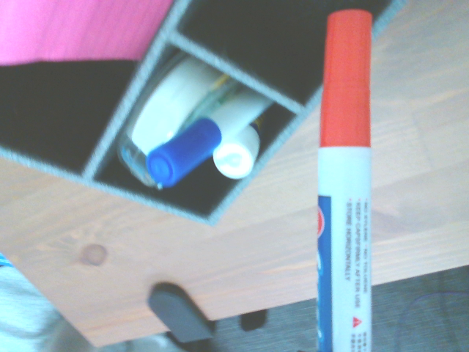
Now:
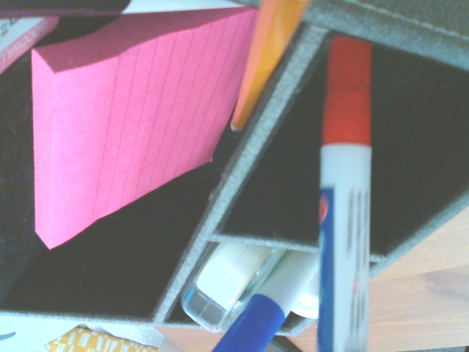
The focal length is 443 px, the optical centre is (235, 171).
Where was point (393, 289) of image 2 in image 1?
[270, 221]
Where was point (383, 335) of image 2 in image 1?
[254, 277]
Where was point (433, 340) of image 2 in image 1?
[296, 281]
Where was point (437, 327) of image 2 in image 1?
[301, 265]
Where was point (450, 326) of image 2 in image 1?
[312, 264]
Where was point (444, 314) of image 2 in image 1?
[308, 249]
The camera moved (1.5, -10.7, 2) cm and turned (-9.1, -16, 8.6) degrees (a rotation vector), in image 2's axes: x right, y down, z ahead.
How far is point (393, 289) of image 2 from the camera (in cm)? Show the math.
Match in image 1: (270, 221)
Lens distortion: small
Without the rotation = (270, 221) rotated by (9.1, 16, -8.6) degrees = (402, 135)
Shift in y = 135 - 289 = -154 px
Pixels from centre = 135 - 171 = -36 px
Depth = (focal length * move down - pixels from centre * move ahead) / shift = (443 * (-10.7) - (-36) * 2) / (-154) = (-4740.1 - (-72)) / (-154) = -4668.1 / (-154) = 30.3 cm
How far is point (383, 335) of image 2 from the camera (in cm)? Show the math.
Match in image 1: (254, 277)
Lens distortion: small
Without the rotation = (254, 277) rotated by (9.1, 16, -8.6) degrees = (392, 195)
Shift in y = 195 - 335 = -140 px
Pixels from centre = 195 - 171 = 24 px
Depth = (focal length * move down - pixels from centre * move ahead) / shift = (443 * (-10.7) - 24 * 2) / (-140) = (-4740.1 - 48) / (-140) = -4788.1 / (-140) = 34.2 cm
